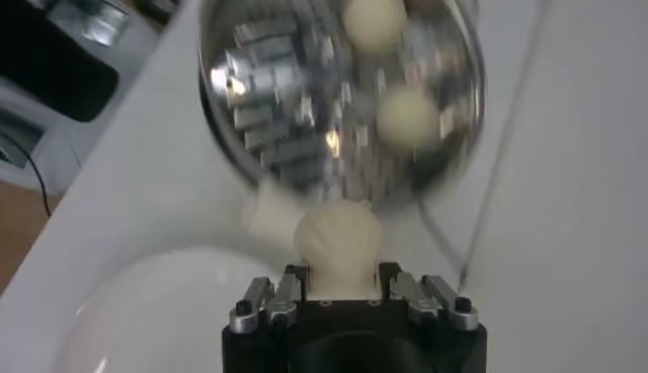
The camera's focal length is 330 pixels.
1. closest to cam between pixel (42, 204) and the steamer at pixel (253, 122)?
Going with the steamer at pixel (253, 122).
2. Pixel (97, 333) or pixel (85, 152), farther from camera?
Pixel (85, 152) is deeper.
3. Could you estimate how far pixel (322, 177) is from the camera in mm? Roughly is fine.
The camera is 370 millimetres from pixel (322, 177).
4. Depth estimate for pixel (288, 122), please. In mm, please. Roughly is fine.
The depth is 364 millimetres.
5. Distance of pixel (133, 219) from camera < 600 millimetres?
yes
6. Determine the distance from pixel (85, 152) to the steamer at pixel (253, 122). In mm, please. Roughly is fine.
Somewhere around 767 millimetres.
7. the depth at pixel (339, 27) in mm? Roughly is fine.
Roughly 397 millimetres.
